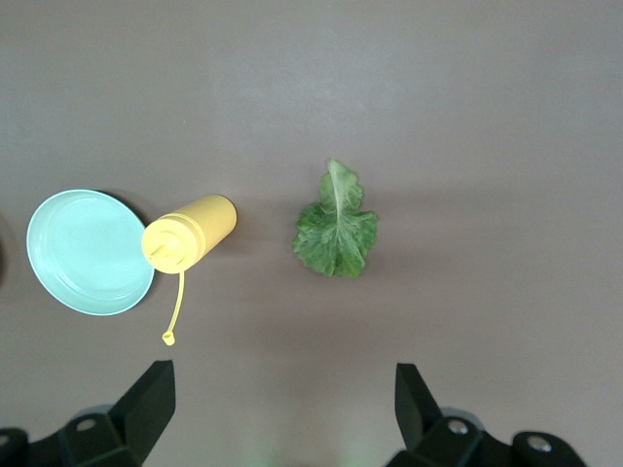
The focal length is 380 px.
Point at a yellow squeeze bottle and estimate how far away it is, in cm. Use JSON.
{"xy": [178, 238], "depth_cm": 39.4}
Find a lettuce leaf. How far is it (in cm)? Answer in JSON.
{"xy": [336, 235], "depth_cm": 54.0}
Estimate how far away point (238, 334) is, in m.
0.608
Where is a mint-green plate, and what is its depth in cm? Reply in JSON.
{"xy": [83, 237], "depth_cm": 57.7}
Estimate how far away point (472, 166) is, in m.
0.517
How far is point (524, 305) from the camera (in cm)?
56.3
